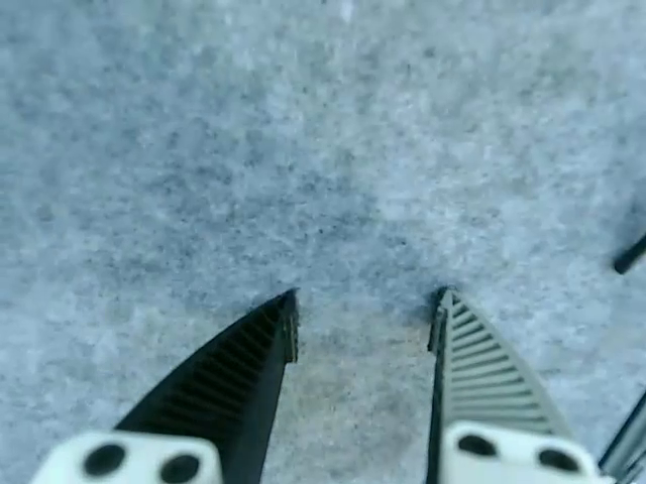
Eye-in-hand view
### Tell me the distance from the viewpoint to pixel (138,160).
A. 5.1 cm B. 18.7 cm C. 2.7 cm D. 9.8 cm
D

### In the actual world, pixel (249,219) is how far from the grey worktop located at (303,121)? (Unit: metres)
0.026 m.

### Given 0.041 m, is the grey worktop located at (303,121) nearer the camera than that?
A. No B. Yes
A

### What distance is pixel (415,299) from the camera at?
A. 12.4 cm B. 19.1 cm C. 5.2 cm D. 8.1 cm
A

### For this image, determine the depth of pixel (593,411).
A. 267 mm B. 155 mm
B

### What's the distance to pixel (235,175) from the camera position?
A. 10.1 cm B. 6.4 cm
A

